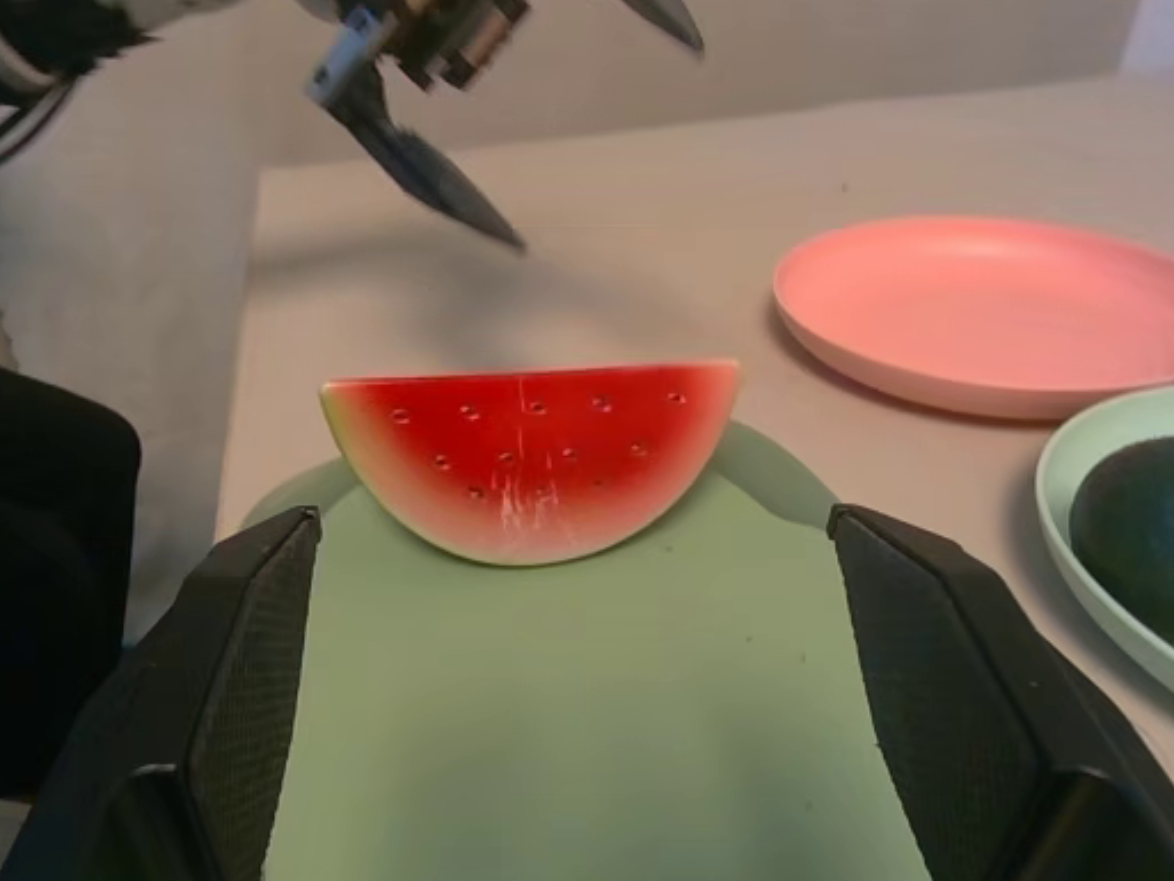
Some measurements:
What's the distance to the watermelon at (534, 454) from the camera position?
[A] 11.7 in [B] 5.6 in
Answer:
A
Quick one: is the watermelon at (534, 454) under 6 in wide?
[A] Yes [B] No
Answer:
A
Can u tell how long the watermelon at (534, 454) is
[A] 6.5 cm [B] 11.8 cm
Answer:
B
